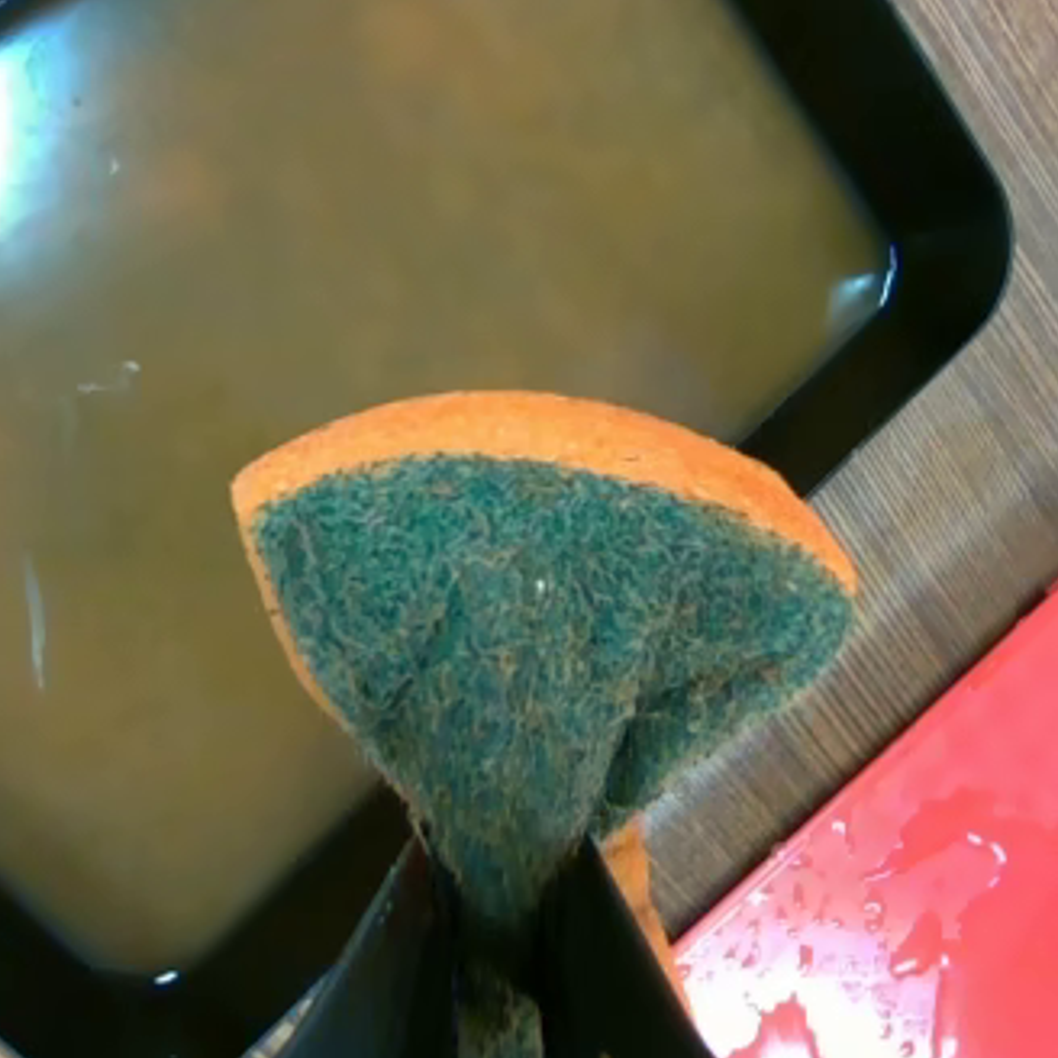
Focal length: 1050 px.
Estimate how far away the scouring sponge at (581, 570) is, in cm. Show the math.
True size ≈ 3.9 cm
Endpoints: (346, 725), (748, 461)
Size in pixels = √((748 − 346)² + (725 − 461)²) = 481 px
Depth = focal length × true size ÷ size in pixels = 1050 × 3.9 ÷ 481 = 8.5 cm
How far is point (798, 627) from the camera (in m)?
0.086
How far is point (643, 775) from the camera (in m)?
0.089
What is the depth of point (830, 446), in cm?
23.5
